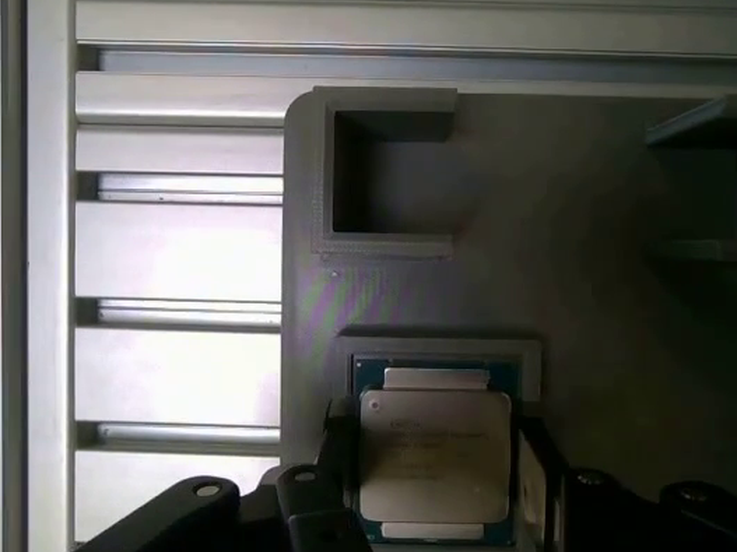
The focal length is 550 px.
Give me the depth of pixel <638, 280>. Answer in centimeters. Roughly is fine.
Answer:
16 centimeters
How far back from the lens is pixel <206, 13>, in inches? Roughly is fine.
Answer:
7 inches
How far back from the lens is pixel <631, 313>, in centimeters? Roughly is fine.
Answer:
16 centimeters
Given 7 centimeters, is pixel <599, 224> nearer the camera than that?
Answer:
no
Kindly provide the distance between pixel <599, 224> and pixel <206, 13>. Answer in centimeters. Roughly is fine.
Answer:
14 centimeters
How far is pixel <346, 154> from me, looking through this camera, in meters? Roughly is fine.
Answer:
0.14 meters
